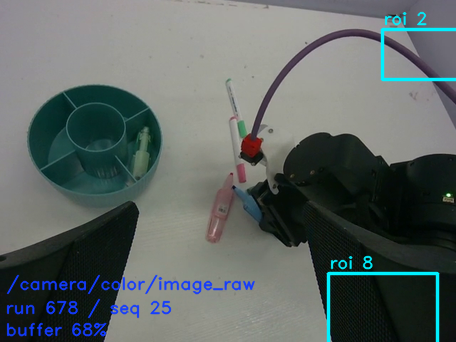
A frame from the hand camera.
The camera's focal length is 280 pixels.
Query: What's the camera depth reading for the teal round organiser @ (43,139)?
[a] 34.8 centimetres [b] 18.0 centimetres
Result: a
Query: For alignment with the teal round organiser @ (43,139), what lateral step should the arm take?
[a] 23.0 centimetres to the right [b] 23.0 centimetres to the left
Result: b
